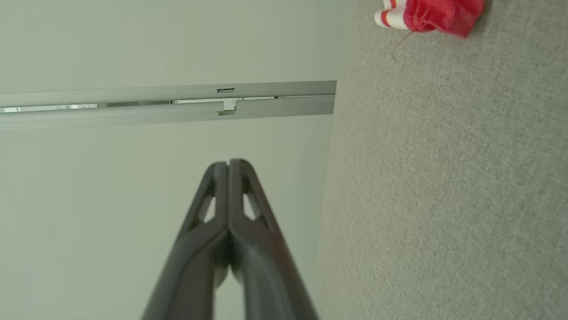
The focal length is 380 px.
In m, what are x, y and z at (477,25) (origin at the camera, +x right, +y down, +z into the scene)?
(0.081, -0.057, 0.172)

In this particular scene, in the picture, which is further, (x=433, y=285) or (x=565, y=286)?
(x=433, y=285)

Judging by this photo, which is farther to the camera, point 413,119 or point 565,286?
point 413,119

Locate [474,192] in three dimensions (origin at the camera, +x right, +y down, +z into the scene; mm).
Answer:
(85, 14, 189)

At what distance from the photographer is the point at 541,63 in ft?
0.485

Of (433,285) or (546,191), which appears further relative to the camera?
(433,285)

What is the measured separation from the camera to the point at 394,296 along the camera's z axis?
27.7 centimetres

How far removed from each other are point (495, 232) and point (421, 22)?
0.314 ft

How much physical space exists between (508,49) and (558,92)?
2.6 cm

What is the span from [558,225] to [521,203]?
0.61 inches

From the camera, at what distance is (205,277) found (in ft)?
0.234

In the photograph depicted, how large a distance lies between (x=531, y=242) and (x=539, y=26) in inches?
3.19

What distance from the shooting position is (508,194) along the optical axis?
17.1 centimetres

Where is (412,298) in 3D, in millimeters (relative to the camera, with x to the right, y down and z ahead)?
(77, 84, 253)

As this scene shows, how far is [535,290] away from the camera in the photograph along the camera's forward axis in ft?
0.544

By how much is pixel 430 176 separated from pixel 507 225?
0.165 feet

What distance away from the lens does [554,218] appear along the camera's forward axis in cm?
15.4

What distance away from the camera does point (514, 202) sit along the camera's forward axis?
169mm

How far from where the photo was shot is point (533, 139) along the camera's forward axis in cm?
15.7

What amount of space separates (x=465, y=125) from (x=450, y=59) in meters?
0.032

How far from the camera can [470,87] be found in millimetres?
183
